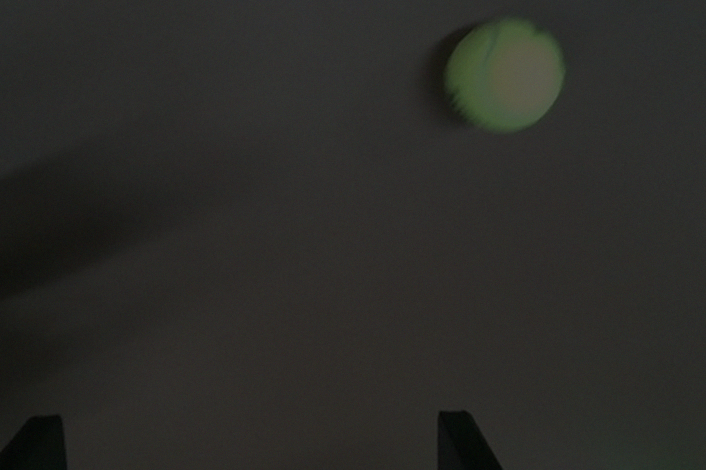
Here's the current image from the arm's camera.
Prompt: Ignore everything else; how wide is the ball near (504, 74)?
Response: 0.066 metres

